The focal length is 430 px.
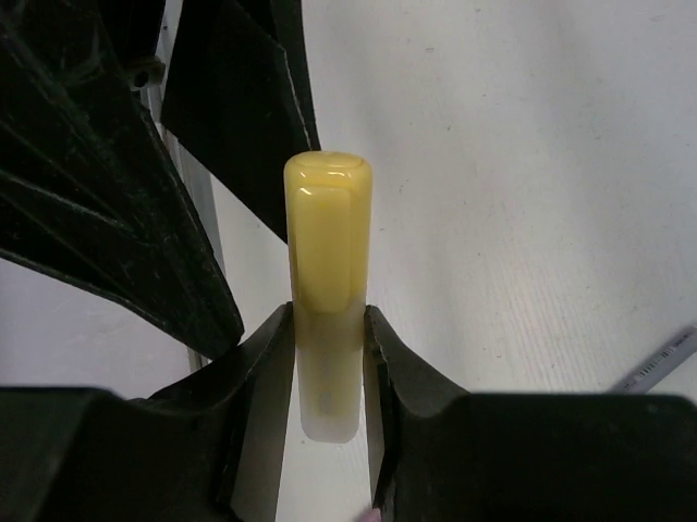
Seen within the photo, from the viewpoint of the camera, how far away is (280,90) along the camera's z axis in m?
0.117

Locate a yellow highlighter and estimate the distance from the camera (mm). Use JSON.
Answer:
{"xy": [327, 250], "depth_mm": 115}

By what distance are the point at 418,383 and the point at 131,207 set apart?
67 millimetres

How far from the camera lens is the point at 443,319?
0.978ft

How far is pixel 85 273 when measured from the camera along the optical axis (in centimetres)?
10.0

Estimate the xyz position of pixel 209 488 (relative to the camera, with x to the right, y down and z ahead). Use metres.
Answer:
(-0.020, 0.032, 0.060)

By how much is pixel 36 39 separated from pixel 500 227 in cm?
27.7

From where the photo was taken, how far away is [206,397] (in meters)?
0.071

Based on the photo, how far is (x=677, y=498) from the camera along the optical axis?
2.9 cm

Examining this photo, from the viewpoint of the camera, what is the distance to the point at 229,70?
12.0 centimetres

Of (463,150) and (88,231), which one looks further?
(463,150)

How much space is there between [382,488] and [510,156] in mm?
278

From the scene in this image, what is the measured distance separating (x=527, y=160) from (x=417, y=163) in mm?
77

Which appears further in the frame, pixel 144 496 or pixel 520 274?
pixel 520 274

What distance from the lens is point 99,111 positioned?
0.245 ft

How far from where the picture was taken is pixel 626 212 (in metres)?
0.275

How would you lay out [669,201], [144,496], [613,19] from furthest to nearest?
[613,19] > [669,201] > [144,496]

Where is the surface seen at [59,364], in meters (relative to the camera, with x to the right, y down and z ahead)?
(-0.266, 0.090, 0.388)
